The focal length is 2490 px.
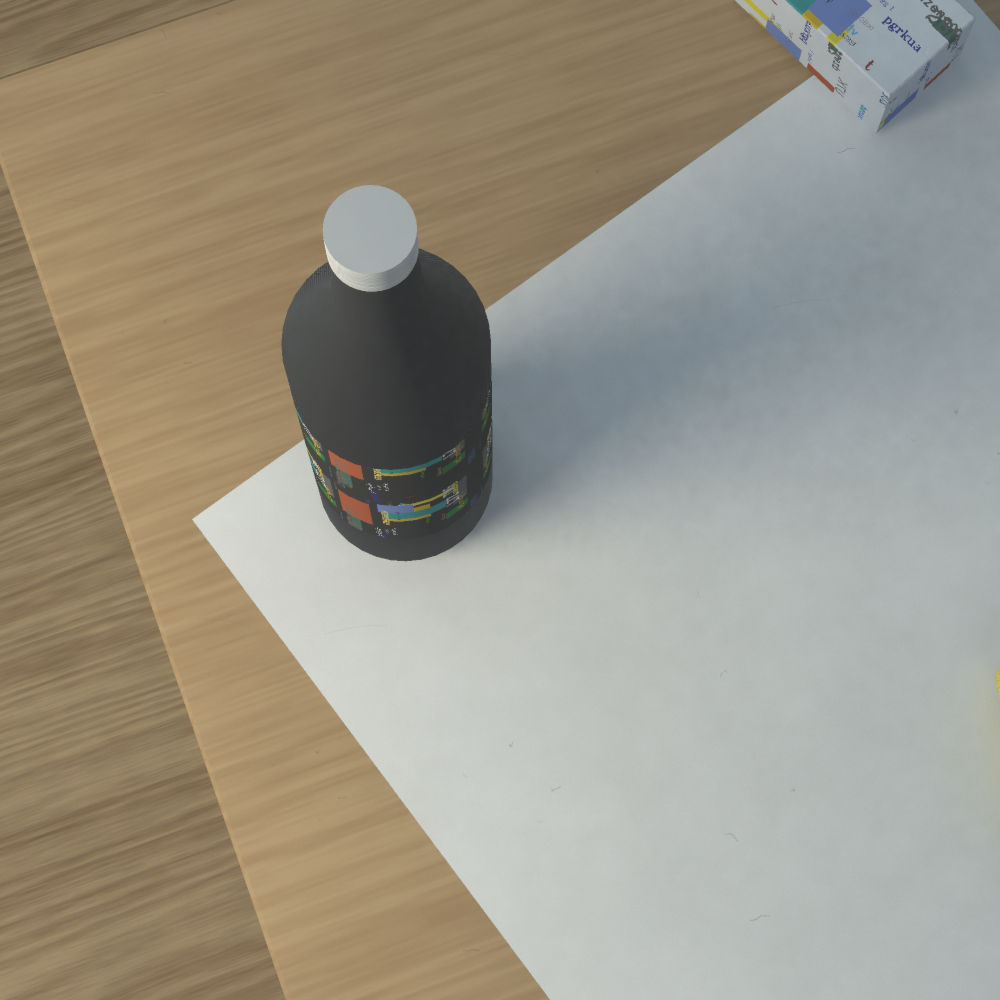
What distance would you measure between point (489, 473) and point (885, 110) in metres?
0.243

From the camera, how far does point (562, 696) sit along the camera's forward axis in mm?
1058

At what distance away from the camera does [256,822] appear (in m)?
1.046

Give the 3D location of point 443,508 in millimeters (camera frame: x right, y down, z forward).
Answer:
(-23, 3, 1004)

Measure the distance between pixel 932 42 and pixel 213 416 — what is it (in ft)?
1.163

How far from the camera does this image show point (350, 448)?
90.9 centimetres

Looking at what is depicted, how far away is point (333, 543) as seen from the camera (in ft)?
3.528

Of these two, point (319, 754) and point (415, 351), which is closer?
point (415, 351)

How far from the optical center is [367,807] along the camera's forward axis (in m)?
1.047

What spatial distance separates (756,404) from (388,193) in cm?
33.6

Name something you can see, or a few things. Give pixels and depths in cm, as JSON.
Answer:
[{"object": "bottle", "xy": [391, 382], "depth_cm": 86.7}]

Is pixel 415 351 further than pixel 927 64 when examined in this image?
No

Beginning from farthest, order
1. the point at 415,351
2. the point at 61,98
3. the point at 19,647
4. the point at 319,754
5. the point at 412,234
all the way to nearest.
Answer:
the point at 19,647, the point at 61,98, the point at 319,754, the point at 415,351, the point at 412,234

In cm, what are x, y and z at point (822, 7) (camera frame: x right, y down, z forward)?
(14.2, -21.6, 109.4)

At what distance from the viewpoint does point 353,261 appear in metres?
0.789

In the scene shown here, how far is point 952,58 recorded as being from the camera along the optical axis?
3.680ft

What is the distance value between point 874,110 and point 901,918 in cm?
35.4

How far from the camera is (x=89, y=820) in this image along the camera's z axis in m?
1.692
